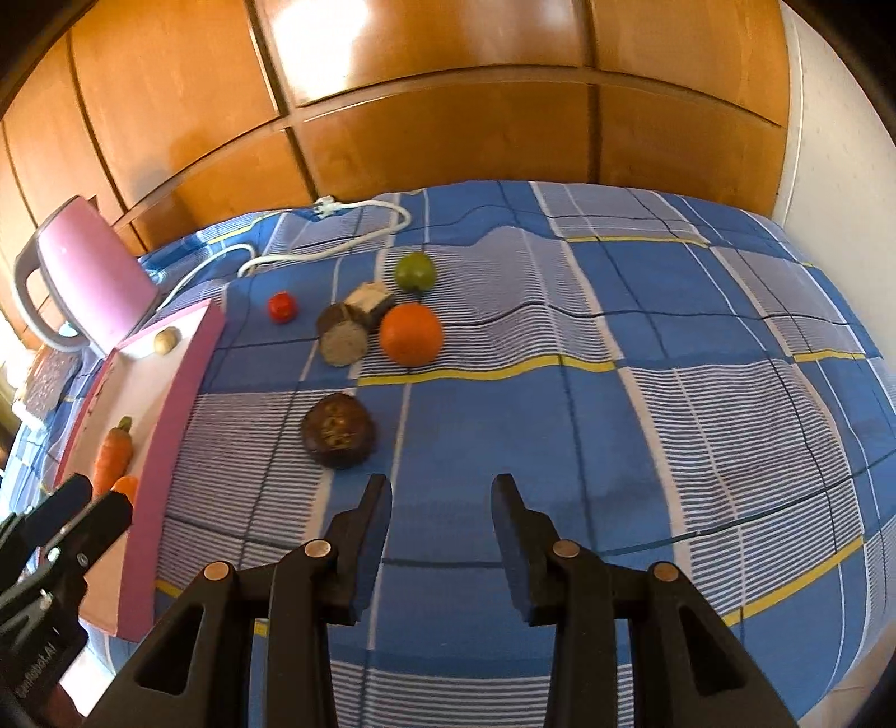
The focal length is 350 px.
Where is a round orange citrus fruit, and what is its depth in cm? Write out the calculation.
Location: (412, 337)
Edges: (411, 302), (411, 367)
Apparent span = 367 - 302 = 65 px
True span ≈ 3.9 cm
Distance = focal length · true span / apparent span = 350 · 3.9 / 65 = 21.0 cm
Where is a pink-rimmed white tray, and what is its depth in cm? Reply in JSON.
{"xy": [150, 387], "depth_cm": 25.1}
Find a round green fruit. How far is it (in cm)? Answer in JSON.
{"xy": [415, 271], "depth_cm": 24.6}
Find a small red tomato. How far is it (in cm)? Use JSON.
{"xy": [281, 304], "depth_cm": 26.1}
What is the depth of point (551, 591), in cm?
6.6
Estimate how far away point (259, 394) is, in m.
0.224
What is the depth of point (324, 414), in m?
0.174
